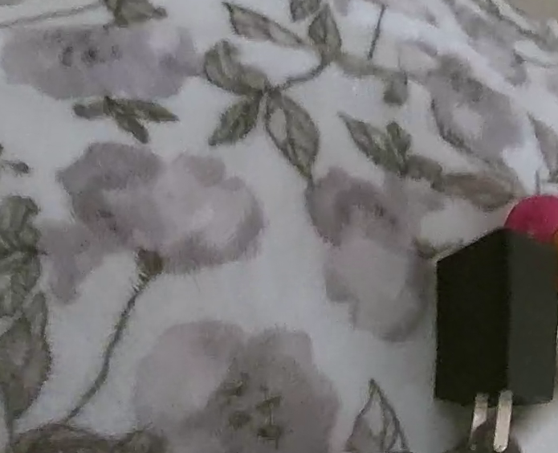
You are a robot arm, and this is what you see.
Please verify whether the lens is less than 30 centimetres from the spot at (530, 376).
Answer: yes
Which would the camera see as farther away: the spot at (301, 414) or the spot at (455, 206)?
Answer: The spot at (455, 206), it's more distant.
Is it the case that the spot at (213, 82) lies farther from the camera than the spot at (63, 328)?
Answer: yes
